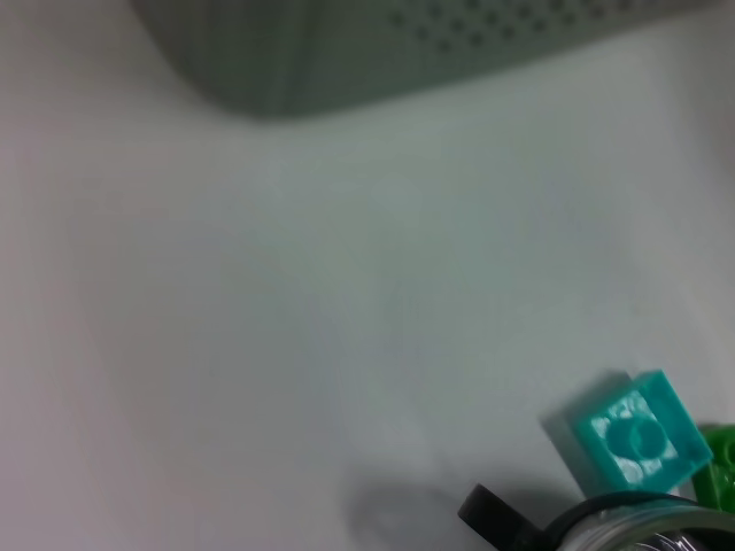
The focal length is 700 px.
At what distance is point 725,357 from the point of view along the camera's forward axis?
0.24 meters

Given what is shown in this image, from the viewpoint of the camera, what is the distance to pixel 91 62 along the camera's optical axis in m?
0.21

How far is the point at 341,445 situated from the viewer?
208 mm

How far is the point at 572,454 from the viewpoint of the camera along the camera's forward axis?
0.22m

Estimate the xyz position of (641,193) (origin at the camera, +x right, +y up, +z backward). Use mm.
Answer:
(100, 31, -250)

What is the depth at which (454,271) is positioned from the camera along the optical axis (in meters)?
0.23

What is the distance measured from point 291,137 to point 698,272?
0.15 metres

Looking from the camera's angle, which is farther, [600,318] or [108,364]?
[600,318]

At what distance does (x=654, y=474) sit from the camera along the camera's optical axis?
0.733 feet

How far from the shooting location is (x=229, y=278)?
0.690 feet

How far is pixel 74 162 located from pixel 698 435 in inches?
8.35

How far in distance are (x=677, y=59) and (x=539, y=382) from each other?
137mm

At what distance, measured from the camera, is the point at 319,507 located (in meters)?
0.20

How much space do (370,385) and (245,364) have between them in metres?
0.04

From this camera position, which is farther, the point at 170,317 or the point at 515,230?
the point at 515,230

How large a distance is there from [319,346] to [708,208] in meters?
0.15

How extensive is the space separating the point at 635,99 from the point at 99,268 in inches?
7.64

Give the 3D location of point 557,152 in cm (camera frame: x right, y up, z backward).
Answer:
(6.9, 4.5, -24.5)

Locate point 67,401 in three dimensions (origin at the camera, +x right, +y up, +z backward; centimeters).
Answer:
(-8.0, -3.3, -19.4)

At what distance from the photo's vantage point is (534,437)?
223 mm

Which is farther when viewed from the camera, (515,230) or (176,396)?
(515,230)
